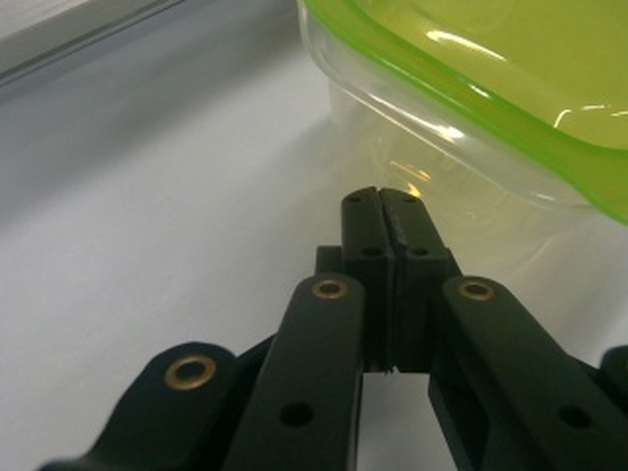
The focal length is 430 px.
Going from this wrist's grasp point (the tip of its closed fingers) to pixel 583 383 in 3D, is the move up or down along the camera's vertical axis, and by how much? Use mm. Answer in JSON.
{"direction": "down", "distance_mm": 17}

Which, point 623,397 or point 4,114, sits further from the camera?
point 4,114

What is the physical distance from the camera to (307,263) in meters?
0.121

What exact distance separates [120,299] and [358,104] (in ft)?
0.305

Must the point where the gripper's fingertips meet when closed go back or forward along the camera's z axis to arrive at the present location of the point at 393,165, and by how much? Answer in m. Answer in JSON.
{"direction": "forward", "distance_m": 0.021}

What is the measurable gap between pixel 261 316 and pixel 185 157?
0.056 meters

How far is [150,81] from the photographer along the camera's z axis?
0.146 meters

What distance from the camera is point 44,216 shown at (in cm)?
12.5

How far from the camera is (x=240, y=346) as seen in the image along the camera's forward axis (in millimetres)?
111

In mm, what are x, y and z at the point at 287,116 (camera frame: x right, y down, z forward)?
(-8, -39, 142)

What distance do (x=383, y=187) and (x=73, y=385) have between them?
95 millimetres

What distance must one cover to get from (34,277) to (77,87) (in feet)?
0.211

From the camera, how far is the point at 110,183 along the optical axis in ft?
0.426

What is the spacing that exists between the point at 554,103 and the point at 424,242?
0.111m

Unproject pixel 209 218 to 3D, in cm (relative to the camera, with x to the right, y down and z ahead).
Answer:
(-3.0, -0.5, 12.6)

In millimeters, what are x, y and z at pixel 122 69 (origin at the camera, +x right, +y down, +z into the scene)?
(-63, -55, 147)

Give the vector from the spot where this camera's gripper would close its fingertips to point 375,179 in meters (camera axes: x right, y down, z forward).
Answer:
(-0.001, -0.019, 0.017)

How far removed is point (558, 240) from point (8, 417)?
0.500 ft

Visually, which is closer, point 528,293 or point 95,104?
point 528,293

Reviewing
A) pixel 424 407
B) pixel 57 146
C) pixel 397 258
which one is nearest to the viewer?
pixel 397 258

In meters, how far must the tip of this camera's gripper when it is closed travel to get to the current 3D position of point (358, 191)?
0.018

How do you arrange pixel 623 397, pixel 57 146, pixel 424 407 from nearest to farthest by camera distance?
pixel 623 397, pixel 424 407, pixel 57 146

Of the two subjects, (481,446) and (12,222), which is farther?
(12,222)

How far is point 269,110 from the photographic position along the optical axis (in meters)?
0.143

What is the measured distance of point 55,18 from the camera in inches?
5.31

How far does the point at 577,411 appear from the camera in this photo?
48 millimetres

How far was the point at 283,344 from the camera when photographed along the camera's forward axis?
6.3cm
